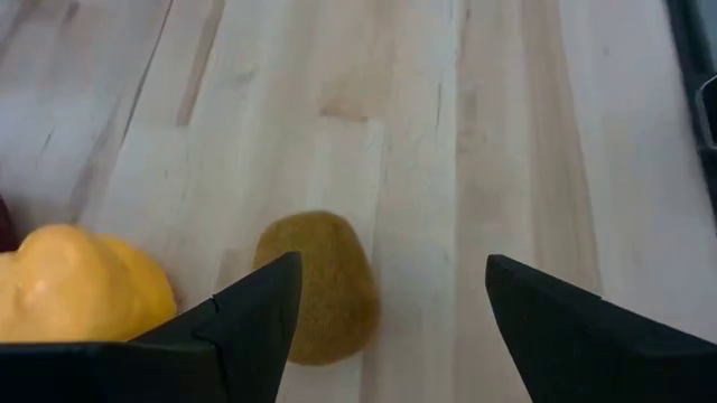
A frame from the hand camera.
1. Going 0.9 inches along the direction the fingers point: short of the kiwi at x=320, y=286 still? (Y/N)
Y
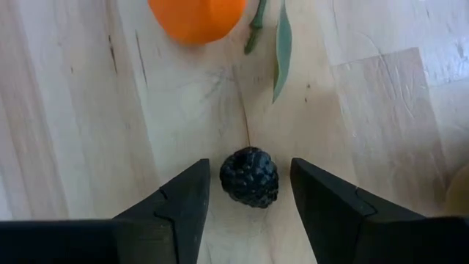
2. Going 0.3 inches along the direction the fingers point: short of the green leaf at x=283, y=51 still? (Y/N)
Y
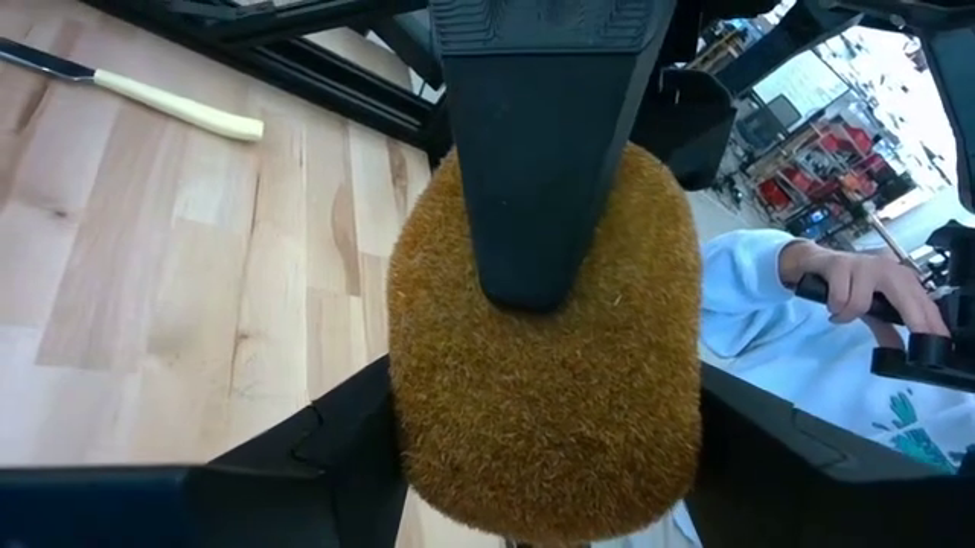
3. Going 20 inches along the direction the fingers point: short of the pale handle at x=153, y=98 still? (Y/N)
N
